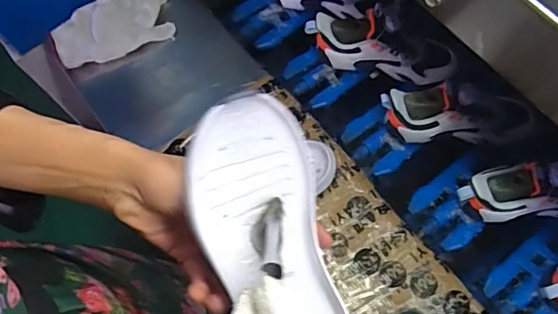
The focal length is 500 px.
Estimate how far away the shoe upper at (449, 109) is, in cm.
68.3
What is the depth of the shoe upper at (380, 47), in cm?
72.4
